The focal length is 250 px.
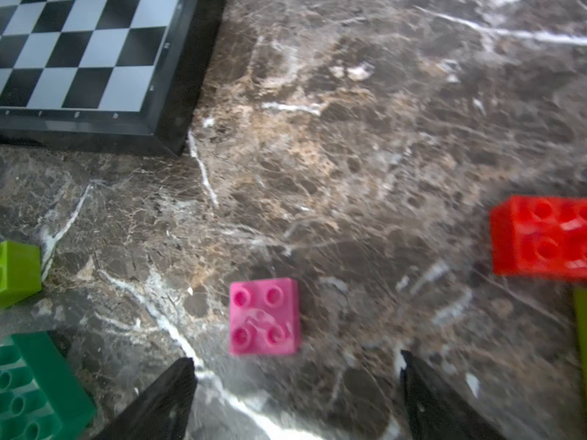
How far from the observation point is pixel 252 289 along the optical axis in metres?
0.123

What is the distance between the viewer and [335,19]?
0.185m

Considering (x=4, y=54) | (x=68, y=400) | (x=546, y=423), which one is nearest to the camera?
(x=546, y=423)

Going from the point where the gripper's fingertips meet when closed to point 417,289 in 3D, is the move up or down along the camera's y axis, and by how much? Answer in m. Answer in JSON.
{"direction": "up", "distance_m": 0.020}

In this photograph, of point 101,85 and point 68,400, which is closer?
point 68,400

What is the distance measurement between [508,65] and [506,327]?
0.142m

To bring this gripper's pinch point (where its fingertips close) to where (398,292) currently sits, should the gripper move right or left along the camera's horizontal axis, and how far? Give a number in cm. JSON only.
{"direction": "right", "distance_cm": 5.3}

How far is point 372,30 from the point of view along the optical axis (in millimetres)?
176

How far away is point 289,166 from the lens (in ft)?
0.521

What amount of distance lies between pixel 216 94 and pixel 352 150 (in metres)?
0.111

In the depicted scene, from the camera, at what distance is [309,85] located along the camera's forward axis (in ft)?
0.569

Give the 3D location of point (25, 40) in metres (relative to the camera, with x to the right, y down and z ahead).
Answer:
(-0.213, -0.133, 0.201)

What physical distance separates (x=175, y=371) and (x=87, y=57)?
8.42 inches

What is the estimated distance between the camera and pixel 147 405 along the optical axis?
68mm

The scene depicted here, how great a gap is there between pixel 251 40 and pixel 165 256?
0.164 metres

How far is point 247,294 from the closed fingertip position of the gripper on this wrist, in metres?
0.040

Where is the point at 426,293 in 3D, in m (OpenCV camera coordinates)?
(0.068, 0.035, 0.124)

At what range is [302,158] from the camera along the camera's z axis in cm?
15.9

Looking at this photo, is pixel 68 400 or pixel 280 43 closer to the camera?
pixel 68 400

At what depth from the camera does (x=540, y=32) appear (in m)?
0.151

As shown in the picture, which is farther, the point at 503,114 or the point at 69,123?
the point at 69,123

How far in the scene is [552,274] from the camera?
106mm

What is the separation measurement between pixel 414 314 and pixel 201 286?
119 mm

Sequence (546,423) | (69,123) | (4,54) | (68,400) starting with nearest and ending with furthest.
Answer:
(546,423) → (68,400) → (69,123) → (4,54)

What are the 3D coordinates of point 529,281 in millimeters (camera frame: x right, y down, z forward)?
(114, 28, 117)

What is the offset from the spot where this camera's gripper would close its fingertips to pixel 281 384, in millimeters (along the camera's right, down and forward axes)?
(-8, 26, 32)

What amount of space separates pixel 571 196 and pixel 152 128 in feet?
0.761
